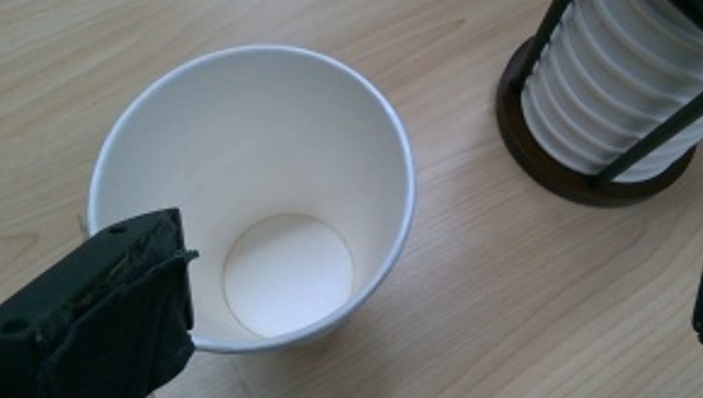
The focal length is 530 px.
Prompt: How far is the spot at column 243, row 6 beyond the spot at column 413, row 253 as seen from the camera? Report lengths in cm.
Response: 5.6

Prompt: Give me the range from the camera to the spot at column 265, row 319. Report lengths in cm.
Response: 23.3

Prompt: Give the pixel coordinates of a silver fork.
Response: Not in frame.

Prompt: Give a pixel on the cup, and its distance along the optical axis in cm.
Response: column 255, row 190, 22.9 cm

